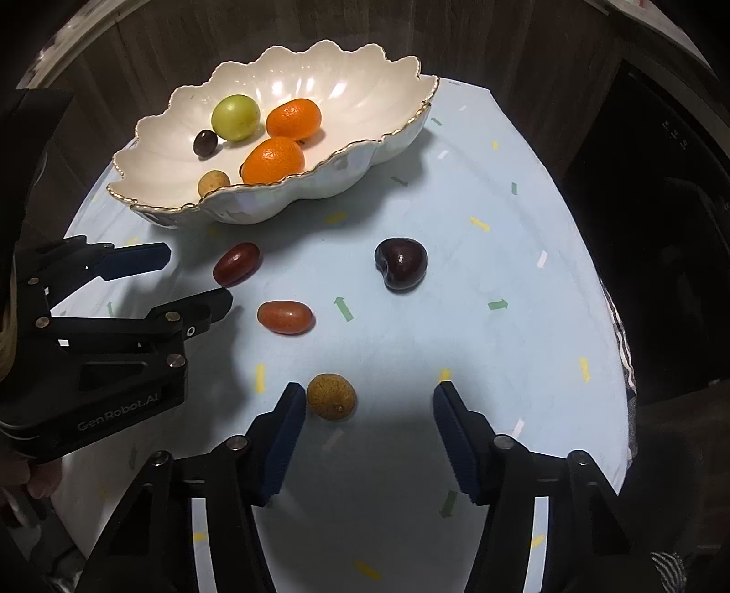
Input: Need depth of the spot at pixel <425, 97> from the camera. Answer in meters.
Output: I'd estimate 0.159 meters.
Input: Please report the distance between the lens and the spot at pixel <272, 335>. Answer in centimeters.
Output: I'd say 15.2 centimeters.
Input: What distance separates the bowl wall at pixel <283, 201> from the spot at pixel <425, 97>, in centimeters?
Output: Roughly 13.3 centimeters in a straight line.
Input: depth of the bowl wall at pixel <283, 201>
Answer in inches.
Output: 5.5 inches from the camera.
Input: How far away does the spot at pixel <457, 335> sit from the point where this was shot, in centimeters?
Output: I'd say 14.9 centimeters.
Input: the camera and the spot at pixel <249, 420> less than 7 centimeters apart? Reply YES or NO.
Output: NO
